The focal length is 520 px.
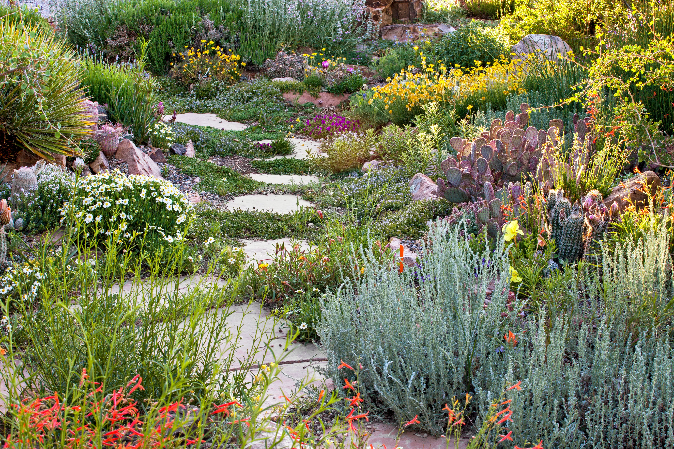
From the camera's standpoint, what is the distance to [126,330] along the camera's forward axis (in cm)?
197

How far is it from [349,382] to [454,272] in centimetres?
70

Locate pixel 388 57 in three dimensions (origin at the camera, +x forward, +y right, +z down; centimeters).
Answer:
(1239, 121, -396)

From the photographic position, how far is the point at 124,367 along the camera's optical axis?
1797 mm

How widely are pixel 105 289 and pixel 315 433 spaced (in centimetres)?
98

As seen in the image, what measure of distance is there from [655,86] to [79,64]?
596 centimetres

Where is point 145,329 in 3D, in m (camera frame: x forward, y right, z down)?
(1.81, -0.66, 0.37)

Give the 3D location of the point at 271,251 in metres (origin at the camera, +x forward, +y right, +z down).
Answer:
(4.20, -0.52, 0.22)

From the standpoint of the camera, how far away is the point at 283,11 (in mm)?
13594

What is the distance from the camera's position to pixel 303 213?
16.4ft

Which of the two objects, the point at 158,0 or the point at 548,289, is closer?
the point at 548,289

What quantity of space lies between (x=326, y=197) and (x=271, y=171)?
5.24ft

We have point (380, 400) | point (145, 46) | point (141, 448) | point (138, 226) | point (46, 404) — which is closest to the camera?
point (141, 448)

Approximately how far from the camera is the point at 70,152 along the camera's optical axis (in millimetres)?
4988

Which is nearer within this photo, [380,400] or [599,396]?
[599,396]

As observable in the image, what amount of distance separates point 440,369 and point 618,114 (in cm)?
343

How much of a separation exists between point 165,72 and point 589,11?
10.4m

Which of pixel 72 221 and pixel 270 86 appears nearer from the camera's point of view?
pixel 72 221

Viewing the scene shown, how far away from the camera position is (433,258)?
97.7 inches

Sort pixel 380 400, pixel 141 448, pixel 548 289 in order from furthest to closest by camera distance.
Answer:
1. pixel 548 289
2. pixel 380 400
3. pixel 141 448

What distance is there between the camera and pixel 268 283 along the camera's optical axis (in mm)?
3330

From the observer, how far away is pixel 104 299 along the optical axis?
1.93 meters

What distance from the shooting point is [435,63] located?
36.8ft
